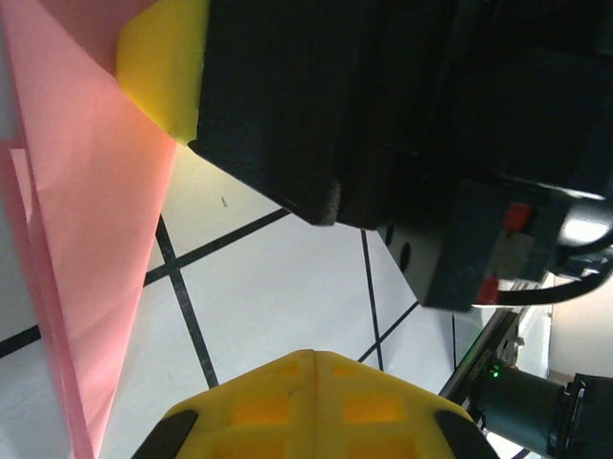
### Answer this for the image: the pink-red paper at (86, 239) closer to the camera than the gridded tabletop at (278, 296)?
yep

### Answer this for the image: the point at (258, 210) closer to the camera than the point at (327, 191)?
nope

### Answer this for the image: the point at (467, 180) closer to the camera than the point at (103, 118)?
yep

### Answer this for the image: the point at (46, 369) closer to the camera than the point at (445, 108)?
nope

